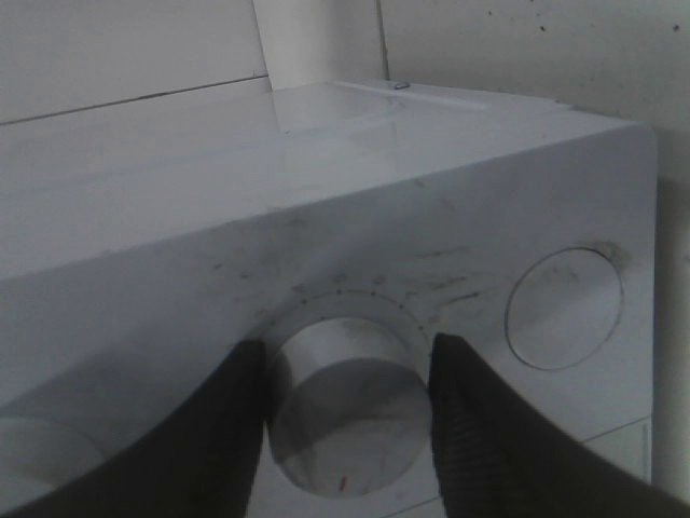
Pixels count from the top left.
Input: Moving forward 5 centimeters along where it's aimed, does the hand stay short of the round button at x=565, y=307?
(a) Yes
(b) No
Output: b
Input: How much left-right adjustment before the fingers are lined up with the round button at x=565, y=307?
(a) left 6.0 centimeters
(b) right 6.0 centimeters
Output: b
